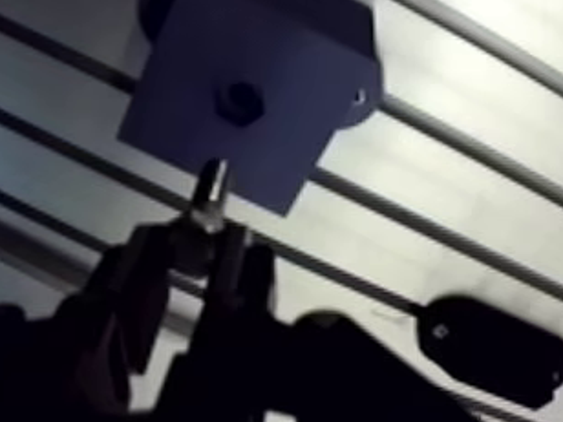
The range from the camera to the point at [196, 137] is 26.3 cm.
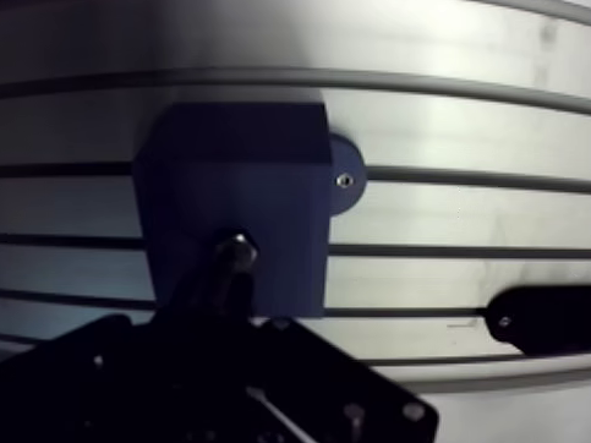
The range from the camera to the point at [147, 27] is 20.2 cm.
